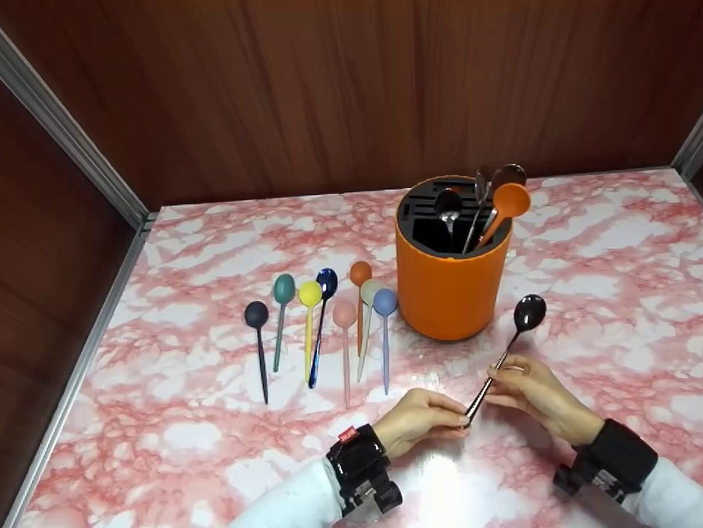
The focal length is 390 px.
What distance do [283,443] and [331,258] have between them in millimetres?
327

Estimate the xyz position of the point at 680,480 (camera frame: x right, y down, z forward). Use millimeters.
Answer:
(319, 209, 346)

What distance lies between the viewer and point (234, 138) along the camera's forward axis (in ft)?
2.52

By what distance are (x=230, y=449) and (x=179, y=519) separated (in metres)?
0.10

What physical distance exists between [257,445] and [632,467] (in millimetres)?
458

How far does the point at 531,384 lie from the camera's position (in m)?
0.44

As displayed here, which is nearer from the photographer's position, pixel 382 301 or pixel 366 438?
pixel 366 438

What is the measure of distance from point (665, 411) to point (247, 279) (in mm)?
687

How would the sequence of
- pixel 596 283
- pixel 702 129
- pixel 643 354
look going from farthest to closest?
pixel 702 129 → pixel 596 283 → pixel 643 354

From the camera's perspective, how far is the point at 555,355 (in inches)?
21.94

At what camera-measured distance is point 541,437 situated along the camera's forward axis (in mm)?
494

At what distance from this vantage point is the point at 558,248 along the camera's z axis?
2.195ft

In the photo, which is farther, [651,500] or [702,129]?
[702,129]

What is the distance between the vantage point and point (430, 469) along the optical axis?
1.631 feet

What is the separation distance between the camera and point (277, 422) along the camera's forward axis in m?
0.57

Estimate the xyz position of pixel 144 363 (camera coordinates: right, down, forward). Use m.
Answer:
(-0.337, 0.163, 0.661)

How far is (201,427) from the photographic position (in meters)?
0.58

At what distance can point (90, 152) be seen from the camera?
77.5 centimetres

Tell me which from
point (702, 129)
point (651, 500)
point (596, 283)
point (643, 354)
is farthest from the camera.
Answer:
point (702, 129)

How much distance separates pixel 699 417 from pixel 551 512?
0.799 ft

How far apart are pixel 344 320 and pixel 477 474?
0.30 metres

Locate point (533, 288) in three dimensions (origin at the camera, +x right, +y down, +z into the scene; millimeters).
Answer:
(310, 41, 632)
